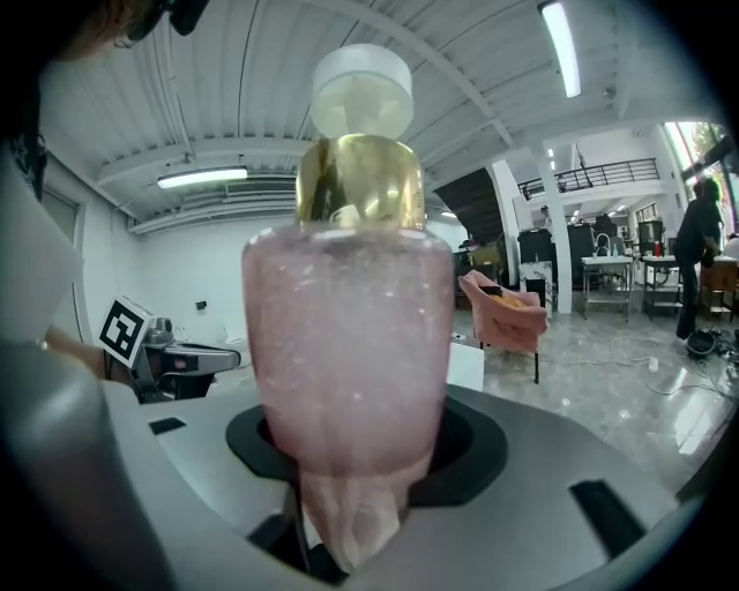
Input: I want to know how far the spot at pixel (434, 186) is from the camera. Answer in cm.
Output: 346.9 cm.
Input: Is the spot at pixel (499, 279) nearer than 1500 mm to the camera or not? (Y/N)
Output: N.
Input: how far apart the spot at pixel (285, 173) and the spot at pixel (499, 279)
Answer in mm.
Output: 4183 mm.
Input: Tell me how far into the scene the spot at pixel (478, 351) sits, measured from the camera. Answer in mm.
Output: 765 mm.
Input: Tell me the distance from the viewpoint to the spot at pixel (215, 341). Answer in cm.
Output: 263.0 cm.
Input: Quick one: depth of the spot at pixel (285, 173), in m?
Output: 2.403 m.
